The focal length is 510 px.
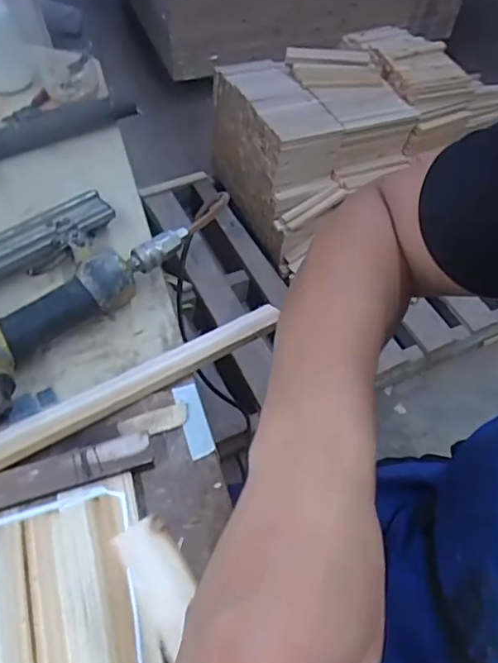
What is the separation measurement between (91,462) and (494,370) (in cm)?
111.3

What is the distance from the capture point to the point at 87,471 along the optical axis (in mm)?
362

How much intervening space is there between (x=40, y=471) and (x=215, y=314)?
890mm

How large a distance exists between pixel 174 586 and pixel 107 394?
0.609 feet

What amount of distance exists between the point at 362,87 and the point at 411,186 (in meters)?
1.03

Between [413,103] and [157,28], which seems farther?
[157,28]

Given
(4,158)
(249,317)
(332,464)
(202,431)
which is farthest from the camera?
(4,158)

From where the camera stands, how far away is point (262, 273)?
1.29m

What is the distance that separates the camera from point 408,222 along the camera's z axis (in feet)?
1.06

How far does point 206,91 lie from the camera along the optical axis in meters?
1.79

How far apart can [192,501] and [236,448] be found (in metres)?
0.72

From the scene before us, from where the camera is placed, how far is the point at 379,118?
3.875 ft

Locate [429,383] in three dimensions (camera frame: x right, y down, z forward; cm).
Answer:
(45.0, 13.2, 126.0)

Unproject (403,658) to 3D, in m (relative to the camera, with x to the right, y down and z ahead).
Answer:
(0.115, 0.244, 0.368)

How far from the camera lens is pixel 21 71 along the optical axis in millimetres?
634

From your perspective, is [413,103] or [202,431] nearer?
[202,431]

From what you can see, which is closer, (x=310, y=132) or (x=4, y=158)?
(x=4, y=158)

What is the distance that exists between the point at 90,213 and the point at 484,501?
429 millimetres

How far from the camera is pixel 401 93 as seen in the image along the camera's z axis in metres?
1.23

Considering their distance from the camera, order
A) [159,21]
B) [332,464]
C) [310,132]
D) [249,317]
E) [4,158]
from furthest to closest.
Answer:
[159,21] → [310,132] → [4,158] → [249,317] → [332,464]

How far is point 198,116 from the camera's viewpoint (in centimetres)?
182.7

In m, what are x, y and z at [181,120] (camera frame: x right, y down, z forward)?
(-0.237, -0.740, 1.809)

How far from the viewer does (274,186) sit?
1.19 meters
